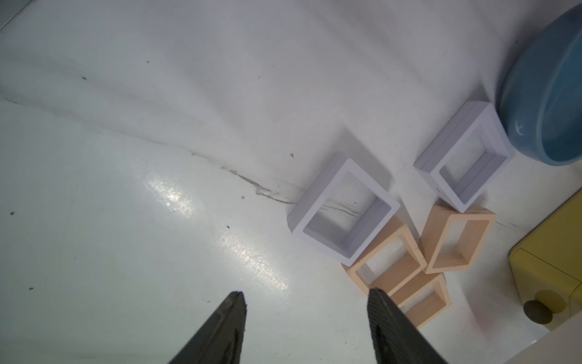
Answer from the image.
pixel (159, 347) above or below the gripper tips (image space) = below
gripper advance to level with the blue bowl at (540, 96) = 92 mm
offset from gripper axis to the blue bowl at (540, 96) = 170 mm to the right, then 74 mm up
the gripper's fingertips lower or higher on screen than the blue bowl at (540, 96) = lower
